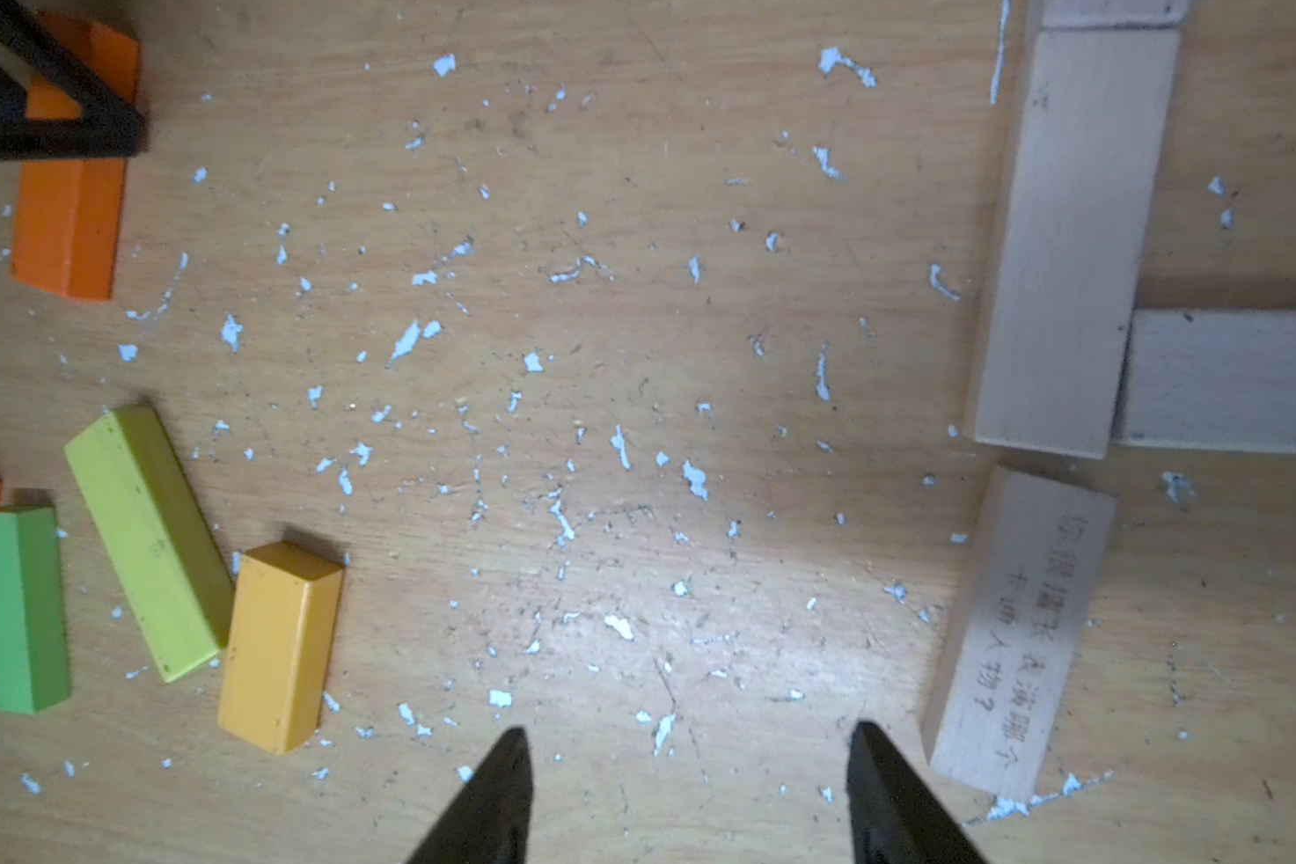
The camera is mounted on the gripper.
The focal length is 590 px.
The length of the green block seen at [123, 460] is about nine centimetres.
